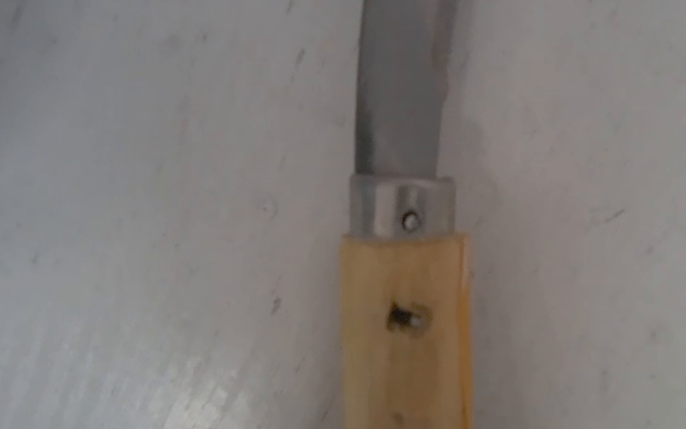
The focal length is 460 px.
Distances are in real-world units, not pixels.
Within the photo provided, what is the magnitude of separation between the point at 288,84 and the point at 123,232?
0.128ft

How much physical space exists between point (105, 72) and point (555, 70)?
77 millimetres

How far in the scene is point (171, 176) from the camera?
8.6cm

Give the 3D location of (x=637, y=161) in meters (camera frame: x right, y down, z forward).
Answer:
(0.053, -0.009, 0.080)

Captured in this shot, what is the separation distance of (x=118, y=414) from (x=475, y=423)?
0.07m

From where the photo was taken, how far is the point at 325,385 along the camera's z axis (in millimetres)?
88

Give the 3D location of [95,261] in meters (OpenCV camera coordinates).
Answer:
(-0.044, 0.009, 0.088)

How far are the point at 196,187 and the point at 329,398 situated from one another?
0.04 m

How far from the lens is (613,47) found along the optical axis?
0.260 feet

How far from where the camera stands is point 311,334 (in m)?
0.09

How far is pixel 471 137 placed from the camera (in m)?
0.08

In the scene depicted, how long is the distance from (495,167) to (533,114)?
11mm

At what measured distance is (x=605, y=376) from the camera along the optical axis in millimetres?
84

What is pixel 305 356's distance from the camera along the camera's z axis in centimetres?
8.7

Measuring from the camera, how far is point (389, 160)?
7.3cm

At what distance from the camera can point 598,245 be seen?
0.08 m

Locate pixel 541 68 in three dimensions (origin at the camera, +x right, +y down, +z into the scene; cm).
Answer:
(3.5, -2.3, 8.0)

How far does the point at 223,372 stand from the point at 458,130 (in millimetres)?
61
